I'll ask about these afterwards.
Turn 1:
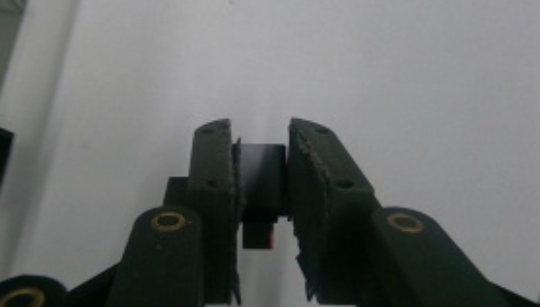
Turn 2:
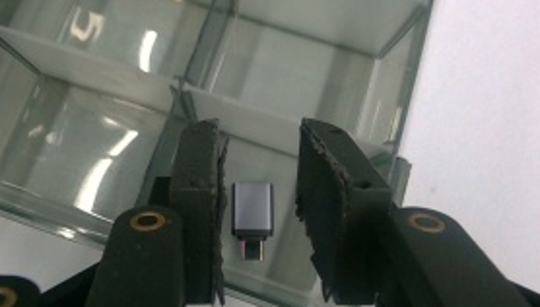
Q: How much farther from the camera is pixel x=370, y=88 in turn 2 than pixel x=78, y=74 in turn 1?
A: 2.9 centimetres
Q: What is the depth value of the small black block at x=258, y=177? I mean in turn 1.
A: 9.2 centimetres
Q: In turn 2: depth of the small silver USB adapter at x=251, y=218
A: 14.8 centimetres
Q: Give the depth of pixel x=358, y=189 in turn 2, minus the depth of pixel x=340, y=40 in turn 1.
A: -8.1 centimetres
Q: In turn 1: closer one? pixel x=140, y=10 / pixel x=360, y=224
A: pixel x=360, y=224
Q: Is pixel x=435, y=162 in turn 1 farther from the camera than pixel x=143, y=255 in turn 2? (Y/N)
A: Y
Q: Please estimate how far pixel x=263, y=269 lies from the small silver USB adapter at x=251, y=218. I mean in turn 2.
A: 2.0 centimetres
